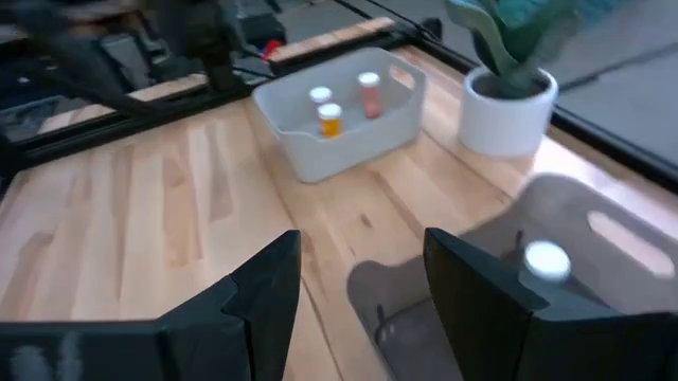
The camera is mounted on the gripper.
- To grab the white cap at (547,259) from the side while staying clear of the small medicine bottle at (328,110), approach from its right or left side, camera's view?
- right
- With scissors working down from the picture's top, which of the small medicine bottle at (328,110) or the white cap at (547,259) do they reach first?
- the small medicine bottle
- Moving the small medicine bottle at (328,110) only sideways to close the gap with the white cap at (547,259), does it go left or right?
- right
- Would it be a mistake to say the small medicine bottle at (328,110) is farther from the camera than the white cap at (547,259)?
- no
